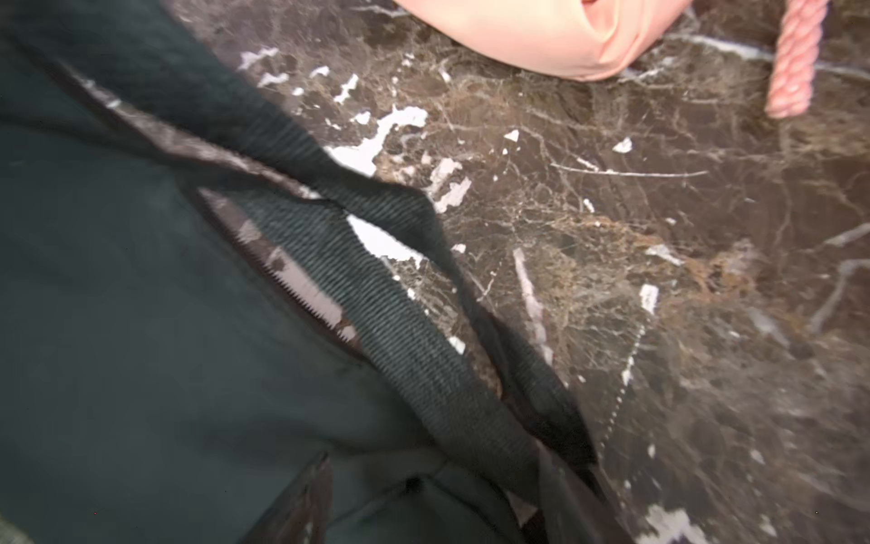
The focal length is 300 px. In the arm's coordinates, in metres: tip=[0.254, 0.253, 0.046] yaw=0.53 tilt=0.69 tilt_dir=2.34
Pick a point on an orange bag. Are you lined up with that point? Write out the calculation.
Orange bag: pixel (566, 38)
Going straight down, the gripper lands at: (461, 417)
Gap right in the picture: about 0.050 m
Gap up in the picture: about 0.153 m
Picture right, in the arm's axes = (cos(yaw), sin(yaw)) = (cos(0.53), sin(0.53)) = (0.863, 0.506)
Picture up, in the arm's axes = (-sin(yaw), cos(yaw)) = (-0.506, 0.863)
Move = gap right * picture right + gap up * picture up = 0.050 * (0.863, 0.506) + 0.153 * (-0.506, 0.863) = (-0.034, 0.157) m
Target = tip + move = (0.254, 0.253) + (-0.034, 0.157) = (0.220, 0.410) m
Distance to move = sqrt((-0.034)^2 + 0.157^2) = 0.161 m
Lined up (within 0.02 m)? 0.161 >= 0.02, so no
